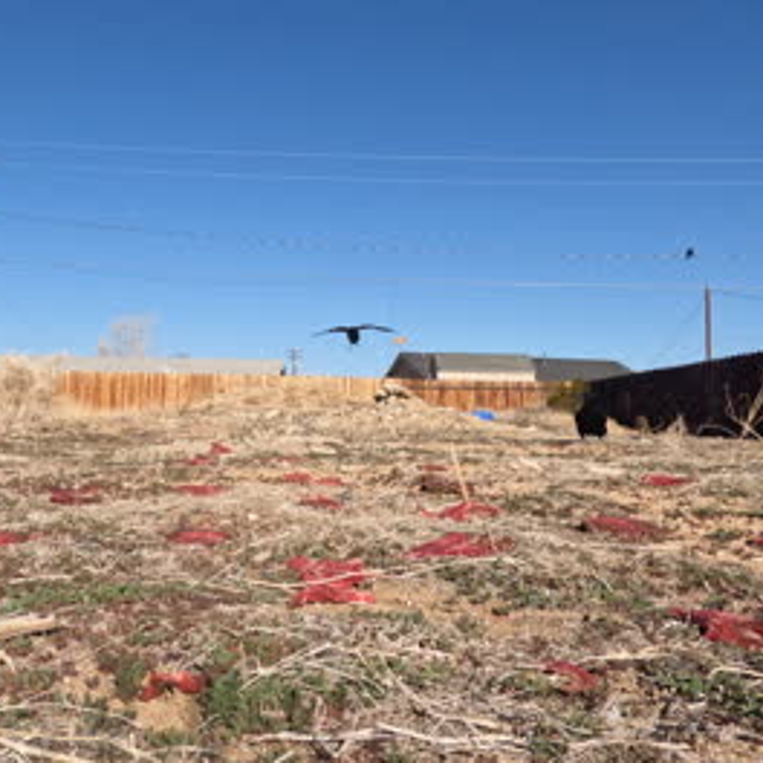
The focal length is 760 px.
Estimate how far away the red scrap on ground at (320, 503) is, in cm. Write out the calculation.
Endpoints: (299, 500), (343, 505)
Actual size ≈ 27.3 cm
Size in pixels = √((343 − 299)² + (505 − 500)²) = 44 px
Depth = focal length × actual size / size in pixels = 760 × 27.3 / 44 = 471.5 cm
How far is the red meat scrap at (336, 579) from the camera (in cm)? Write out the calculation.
Endpoints: (291, 598), (371, 594)
Actual size ≈ 31.1 cm
Size in pixels = √((371 − 291)² + (598 − 594)²) = 80 px
Depth = focal length × actual size / size in pixels = 760 × 31.1 / 80 = 295.4 cm
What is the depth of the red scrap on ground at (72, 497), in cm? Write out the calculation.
Endpoints: (48, 497), (102, 497)
Actual size ≈ 36.9 cm
Size in pixels = 102 − 48 = 54 px
Depth = focal length × actual size / size in pixels = 760 × 36.9 / 54 = 519.3 cm
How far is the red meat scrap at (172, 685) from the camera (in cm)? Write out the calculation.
Endpoints: (140, 687), (207, 679)
Actual size ≈ 16.9 cm
Size in pixels = √((207 − 140)² + (687 − 679)²) = 67 px
Depth = focal length × actual size / size in pixels = 760 × 16.9 / 67 = 191.7 cm
